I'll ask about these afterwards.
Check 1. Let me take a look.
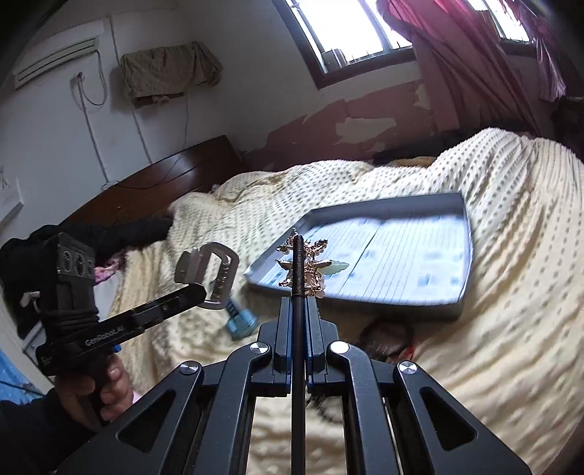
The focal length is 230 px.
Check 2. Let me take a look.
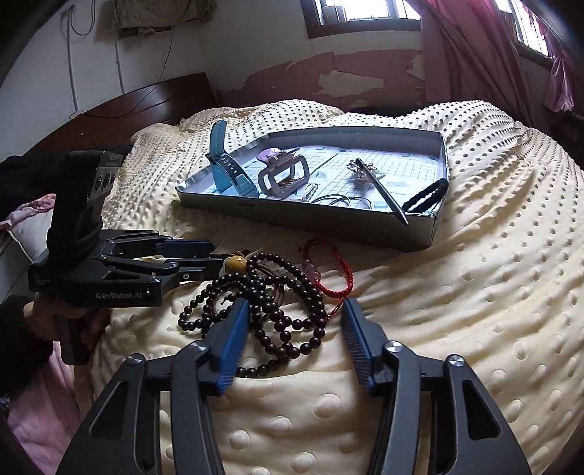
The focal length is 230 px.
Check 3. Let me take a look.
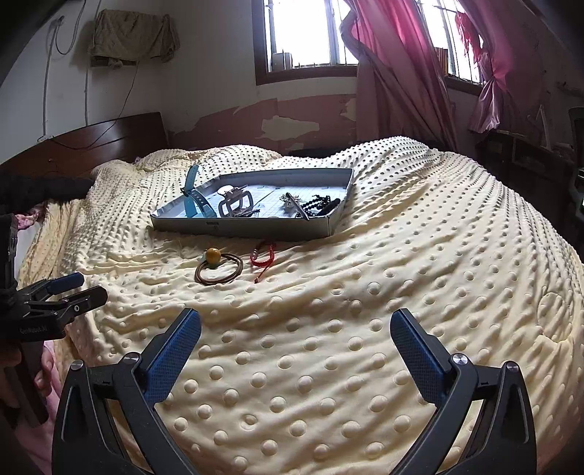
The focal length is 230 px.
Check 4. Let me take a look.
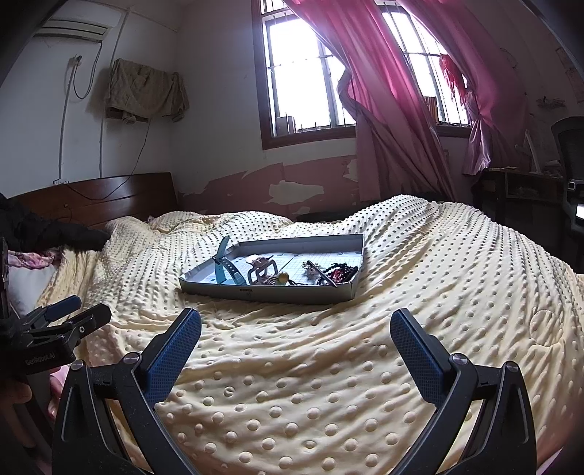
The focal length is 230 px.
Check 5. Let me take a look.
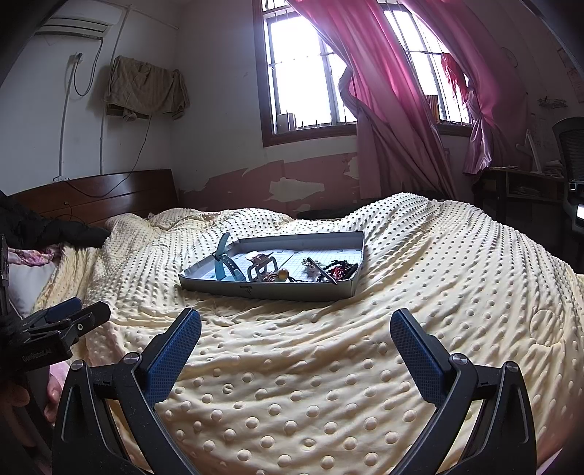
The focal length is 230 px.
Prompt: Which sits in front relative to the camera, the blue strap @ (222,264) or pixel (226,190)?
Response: The blue strap @ (222,264).

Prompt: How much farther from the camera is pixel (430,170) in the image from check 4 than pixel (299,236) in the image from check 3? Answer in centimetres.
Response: 80.1 centimeters.

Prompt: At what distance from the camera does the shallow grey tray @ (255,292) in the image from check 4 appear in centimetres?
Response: 33.5 centimeters.

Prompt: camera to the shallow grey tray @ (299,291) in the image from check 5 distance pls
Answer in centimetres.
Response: 30.7 centimeters.

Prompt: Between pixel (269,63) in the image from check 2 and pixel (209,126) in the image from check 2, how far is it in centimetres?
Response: 86.9 centimeters.

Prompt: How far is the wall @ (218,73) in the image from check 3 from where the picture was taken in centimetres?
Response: 115.6 centimeters.

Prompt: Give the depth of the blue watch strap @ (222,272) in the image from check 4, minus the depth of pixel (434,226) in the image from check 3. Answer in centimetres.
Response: 15.8 centimeters.

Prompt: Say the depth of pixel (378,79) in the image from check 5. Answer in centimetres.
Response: 100.1 centimeters.

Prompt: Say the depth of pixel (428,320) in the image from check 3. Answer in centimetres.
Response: 13.3 centimeters.

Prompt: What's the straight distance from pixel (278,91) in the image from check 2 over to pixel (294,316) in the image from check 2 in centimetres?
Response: 150.6 centimeters.

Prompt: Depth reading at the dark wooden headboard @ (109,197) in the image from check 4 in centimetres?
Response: 107.9 centimeters.

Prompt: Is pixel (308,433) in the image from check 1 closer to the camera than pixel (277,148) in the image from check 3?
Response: Yep.

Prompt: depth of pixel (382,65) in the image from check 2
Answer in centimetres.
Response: 81.4 centimeters.

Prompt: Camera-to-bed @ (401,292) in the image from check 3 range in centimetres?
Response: 15.8 centimeters.

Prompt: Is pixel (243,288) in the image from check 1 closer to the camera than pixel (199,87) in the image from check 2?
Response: Yep.

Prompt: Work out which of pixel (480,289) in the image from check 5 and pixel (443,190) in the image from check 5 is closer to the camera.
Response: Pixel (480,289) in the image from check 5.

